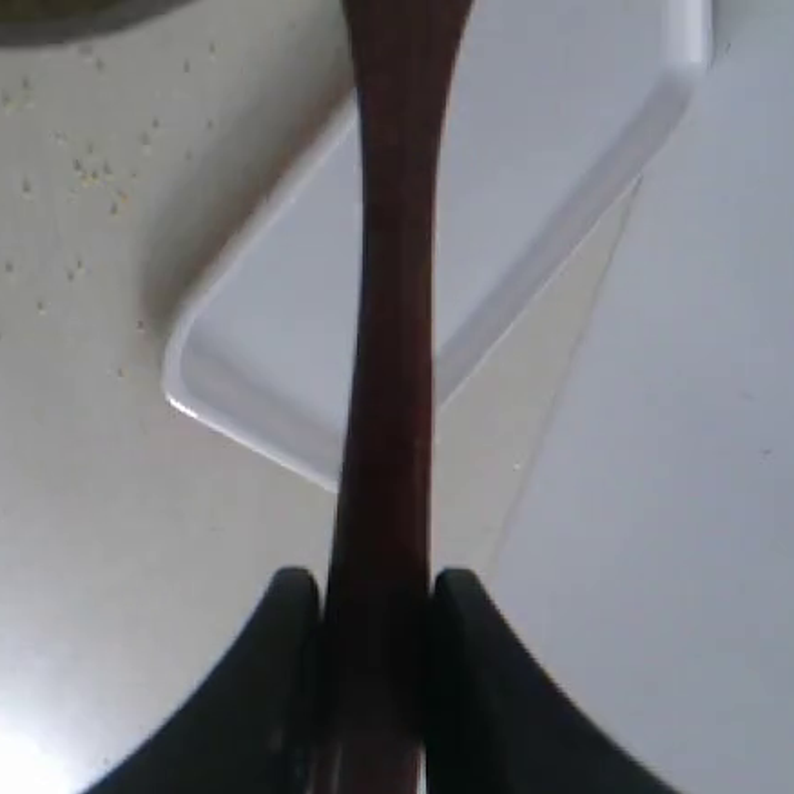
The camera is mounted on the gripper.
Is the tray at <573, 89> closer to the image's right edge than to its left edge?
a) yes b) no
a
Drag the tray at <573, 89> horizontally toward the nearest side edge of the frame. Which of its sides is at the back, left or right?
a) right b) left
b
